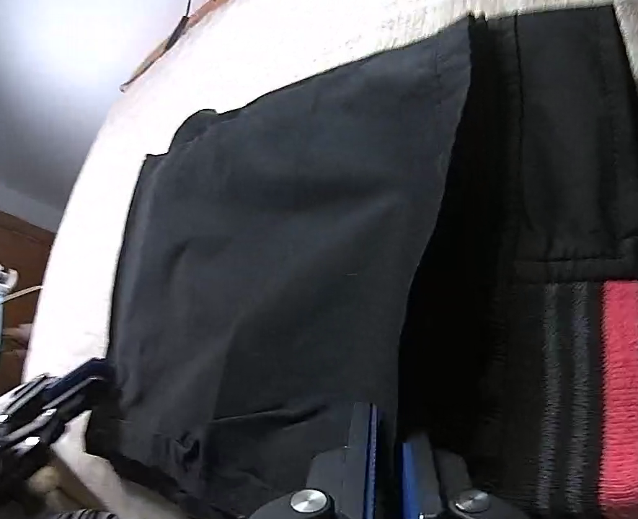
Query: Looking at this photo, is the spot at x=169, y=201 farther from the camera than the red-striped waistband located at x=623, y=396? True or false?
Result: true
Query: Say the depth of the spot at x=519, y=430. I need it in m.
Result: From the lens, the spot at x=519, y=430 is about 0.103 m away.
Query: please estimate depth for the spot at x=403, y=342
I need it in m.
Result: The estimated depth of the spot at x=403, y=342 from the camera is 0.121 m.
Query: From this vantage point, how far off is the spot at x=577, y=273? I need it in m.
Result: The camera depth at the spot at x=577, y=273 is 0.105 m.
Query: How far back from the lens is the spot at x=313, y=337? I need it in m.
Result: Along the camera's viewing axis, the spot at x=313, y=337 is 0.160 m out.
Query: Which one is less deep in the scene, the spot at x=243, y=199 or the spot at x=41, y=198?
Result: From the camera's viewpoint, the closer of the spot at x=243, y=199 and the spot at x=41, y=198 is the spot at x=243, y=199.
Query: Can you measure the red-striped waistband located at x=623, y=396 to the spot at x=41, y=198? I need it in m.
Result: Between the red-striped waistband located at x=623, y=396 and the spot at x=41, y=198, the distance is 2.038 m.
